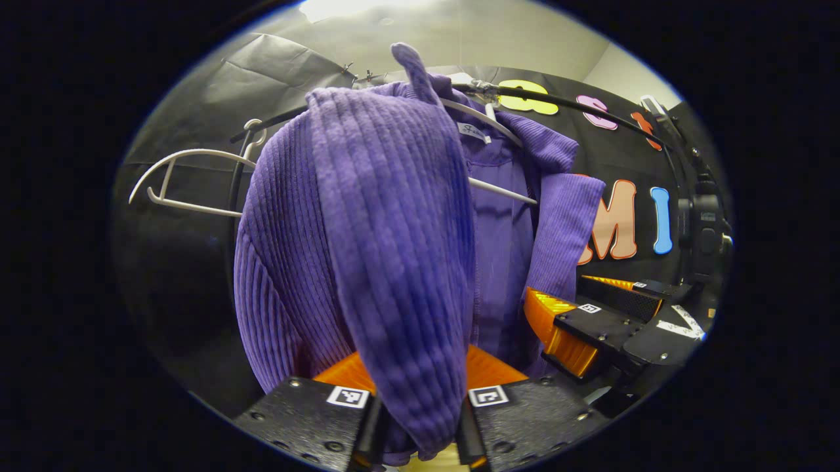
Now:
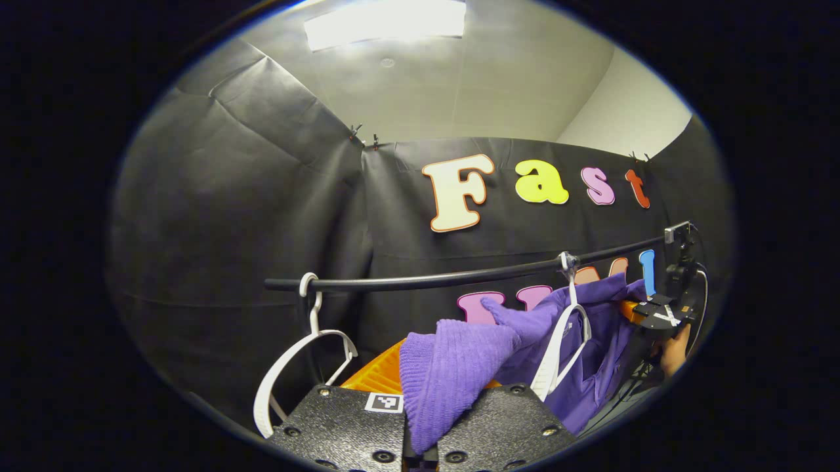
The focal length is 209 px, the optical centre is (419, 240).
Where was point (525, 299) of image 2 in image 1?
hidden
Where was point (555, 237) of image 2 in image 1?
hidden
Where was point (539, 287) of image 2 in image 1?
hidden
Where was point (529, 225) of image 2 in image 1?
hidden
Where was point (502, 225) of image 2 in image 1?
hidden
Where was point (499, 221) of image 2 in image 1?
hidden
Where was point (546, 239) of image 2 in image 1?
hidden
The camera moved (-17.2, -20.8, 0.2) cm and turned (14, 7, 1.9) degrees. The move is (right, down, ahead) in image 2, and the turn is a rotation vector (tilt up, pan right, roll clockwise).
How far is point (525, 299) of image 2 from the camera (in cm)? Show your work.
Same point in image 1: hidden, so can't triangulate
Estimated depth ~ 58.8 cm
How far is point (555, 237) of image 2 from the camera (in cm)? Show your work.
Same point in image 1: hidden, so can't triangulate
Estimated depth ~ 62.0 cm
